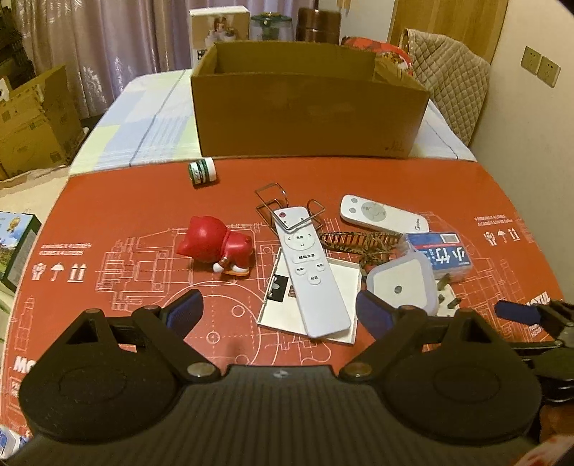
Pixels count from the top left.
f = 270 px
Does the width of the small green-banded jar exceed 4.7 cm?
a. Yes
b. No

b

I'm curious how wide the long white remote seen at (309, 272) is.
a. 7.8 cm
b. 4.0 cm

b

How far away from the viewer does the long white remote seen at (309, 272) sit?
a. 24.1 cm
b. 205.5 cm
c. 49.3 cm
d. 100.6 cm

a

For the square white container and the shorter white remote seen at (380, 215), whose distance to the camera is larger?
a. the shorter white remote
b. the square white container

a

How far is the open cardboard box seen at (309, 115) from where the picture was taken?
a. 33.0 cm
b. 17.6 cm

a

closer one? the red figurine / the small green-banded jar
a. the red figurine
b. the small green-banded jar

a

